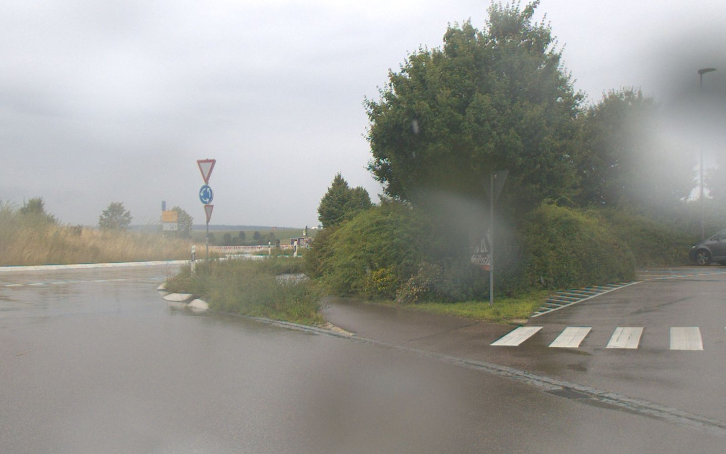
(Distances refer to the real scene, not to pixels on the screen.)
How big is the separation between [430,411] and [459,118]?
10332 mm

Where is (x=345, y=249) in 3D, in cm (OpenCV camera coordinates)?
(-49, 60, 2337)

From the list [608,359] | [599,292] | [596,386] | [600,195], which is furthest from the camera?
[600,195]

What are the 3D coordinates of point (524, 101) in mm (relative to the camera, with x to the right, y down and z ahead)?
(3399, -2516, 17543)

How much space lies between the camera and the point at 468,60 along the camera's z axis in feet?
59.3

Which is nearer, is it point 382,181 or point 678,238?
point 382,181

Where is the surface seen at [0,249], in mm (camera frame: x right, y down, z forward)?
(-15852, 921, 35778)

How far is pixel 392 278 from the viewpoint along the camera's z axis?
20744mm

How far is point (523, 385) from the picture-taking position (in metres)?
8.87

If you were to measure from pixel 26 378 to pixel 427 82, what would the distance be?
436 inches

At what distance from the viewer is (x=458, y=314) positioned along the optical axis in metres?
16.5

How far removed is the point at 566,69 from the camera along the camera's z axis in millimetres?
18769

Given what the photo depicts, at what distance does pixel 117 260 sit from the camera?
1544 inches

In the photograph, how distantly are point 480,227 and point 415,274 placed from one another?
232 centimetres

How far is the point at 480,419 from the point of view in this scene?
6993mm

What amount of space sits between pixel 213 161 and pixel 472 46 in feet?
34.4

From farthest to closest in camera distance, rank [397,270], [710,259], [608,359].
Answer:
[710,259] > [397,270] > [608,359]

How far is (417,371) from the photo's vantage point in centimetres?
983

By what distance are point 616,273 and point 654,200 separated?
15.1m

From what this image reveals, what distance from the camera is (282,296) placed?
57.4 ft

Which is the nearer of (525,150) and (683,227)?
(525,150)

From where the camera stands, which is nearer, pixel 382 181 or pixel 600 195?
pixel 382 181

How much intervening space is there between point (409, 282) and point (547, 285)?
3593 millimetres
